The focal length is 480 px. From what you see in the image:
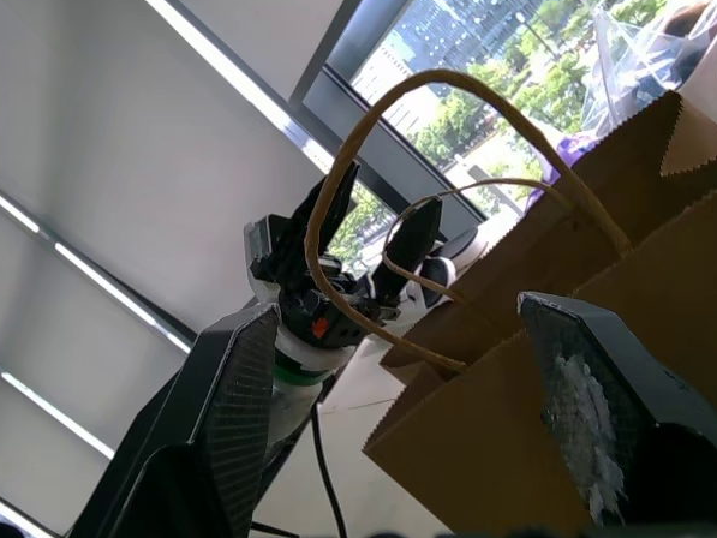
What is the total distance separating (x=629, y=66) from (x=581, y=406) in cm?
52.5

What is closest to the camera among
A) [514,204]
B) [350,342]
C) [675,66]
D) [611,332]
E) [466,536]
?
[466,536]

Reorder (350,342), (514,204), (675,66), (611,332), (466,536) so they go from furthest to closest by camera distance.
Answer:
(514,204)
(675,66)
(350,342)
(611,332)
(466,536)

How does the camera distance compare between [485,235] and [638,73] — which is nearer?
[638,73]

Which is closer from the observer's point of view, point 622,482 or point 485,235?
point 622,482

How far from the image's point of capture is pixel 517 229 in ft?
0.947

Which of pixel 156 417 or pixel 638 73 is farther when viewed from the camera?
pixel 638 73

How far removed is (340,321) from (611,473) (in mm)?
218

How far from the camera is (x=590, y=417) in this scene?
75 mm

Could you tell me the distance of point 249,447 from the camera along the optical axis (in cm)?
7.8

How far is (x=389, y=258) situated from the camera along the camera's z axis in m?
0.321

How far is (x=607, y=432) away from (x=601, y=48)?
0.575 m

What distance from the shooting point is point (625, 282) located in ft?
0.466

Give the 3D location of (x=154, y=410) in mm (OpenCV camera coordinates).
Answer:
(-29, 20, 68)

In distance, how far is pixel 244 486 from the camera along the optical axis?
0.074 m

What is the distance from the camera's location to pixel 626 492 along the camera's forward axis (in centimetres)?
6.7

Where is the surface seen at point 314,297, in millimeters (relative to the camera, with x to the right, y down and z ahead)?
(-26, 16, 275)

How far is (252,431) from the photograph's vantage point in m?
0.081

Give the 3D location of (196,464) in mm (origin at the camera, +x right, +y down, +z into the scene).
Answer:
(-21, 26, 62)

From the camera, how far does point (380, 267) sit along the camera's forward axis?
1.070ft

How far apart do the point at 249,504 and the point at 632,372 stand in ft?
0.203
